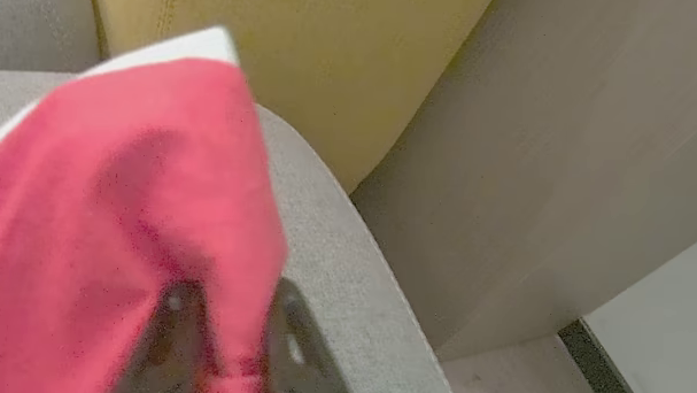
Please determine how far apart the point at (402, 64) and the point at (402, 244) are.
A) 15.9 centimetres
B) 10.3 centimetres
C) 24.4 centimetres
C
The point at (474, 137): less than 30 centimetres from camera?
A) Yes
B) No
B
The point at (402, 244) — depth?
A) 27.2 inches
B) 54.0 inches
A
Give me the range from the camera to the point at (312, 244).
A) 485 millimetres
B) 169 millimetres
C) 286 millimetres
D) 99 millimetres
C
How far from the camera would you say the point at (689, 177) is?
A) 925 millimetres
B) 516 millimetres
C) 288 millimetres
B
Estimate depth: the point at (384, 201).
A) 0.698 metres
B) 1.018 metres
A
